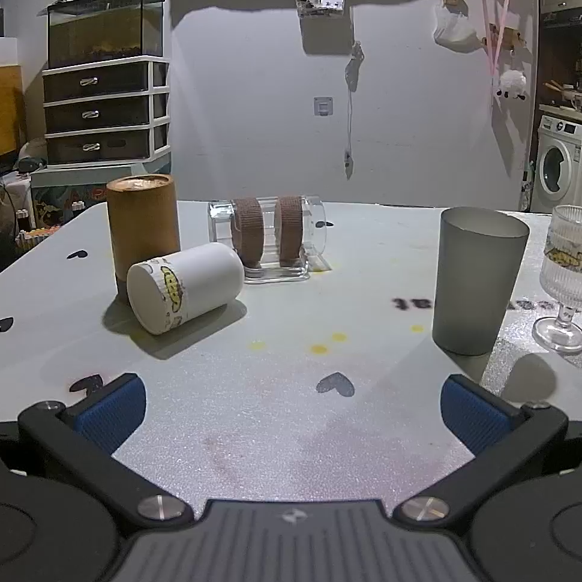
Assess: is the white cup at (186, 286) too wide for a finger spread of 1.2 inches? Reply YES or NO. YES.
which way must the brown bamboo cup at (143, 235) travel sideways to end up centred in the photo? right
